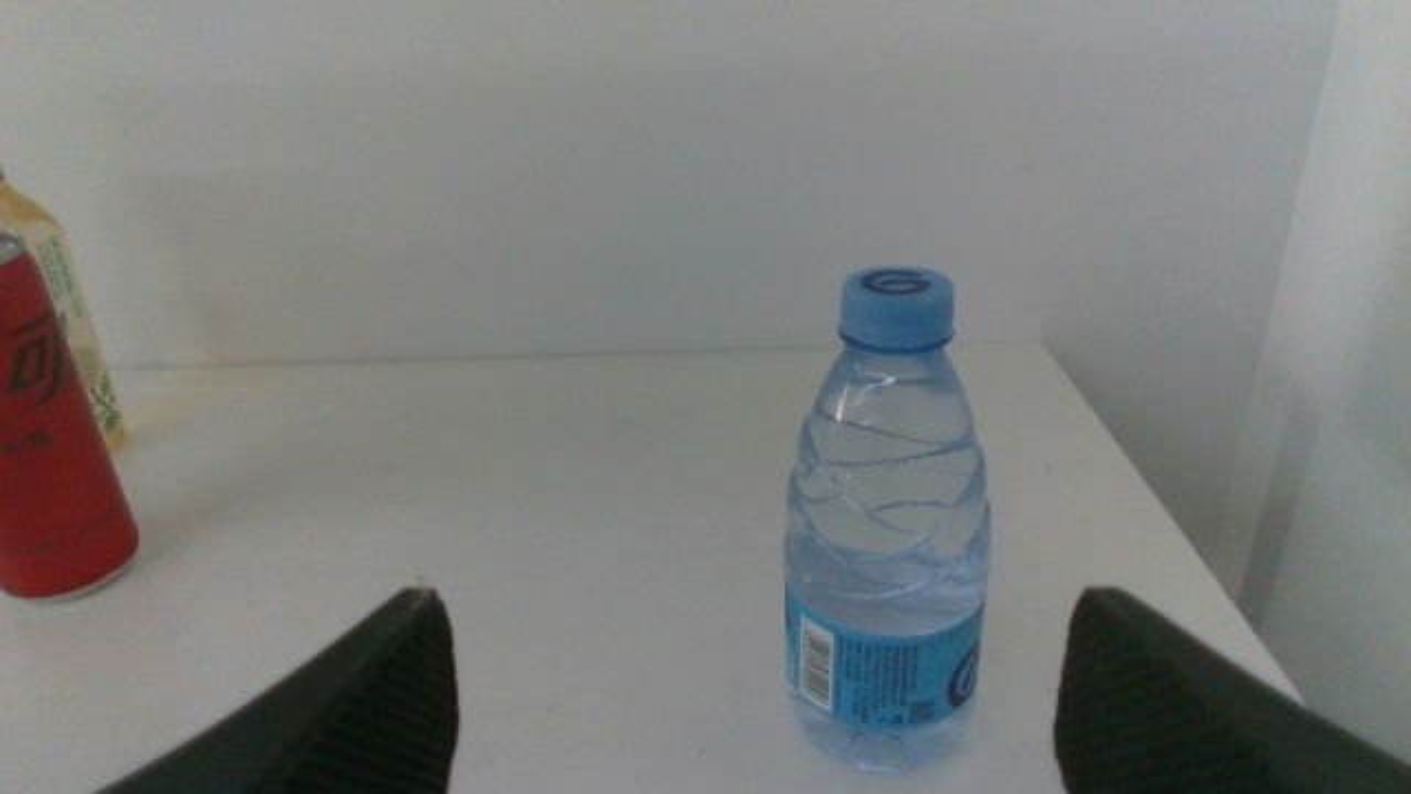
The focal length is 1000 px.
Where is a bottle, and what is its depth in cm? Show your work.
Pixel: (889, 503)
Opposite edges: (790, 519), (988, 519)
Size in pixels = 988 - 790 = 198 px
Real size ≈ 5.8 cm
Distance from the camera = focal length * real size / size in pixels = 1000 * 5.8 / 198 = 29.3 cm
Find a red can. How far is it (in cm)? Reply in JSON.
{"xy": [67, 517], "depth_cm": 42.2}
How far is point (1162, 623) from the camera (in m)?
0.105
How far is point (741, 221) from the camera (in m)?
0.609
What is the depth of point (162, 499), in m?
0.500
